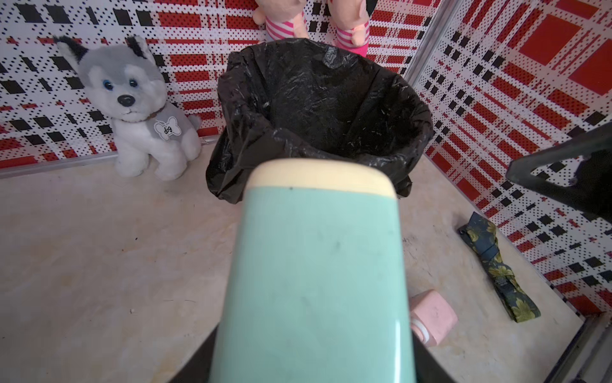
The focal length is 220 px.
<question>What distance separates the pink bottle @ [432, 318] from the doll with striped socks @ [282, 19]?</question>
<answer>That's roughly 0.522 m.</answer>
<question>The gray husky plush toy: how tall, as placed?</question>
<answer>I'd say 0.211 m.</answer>
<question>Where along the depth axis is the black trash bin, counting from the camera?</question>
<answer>The black trash bin sits about 0.349 m away.</answer>
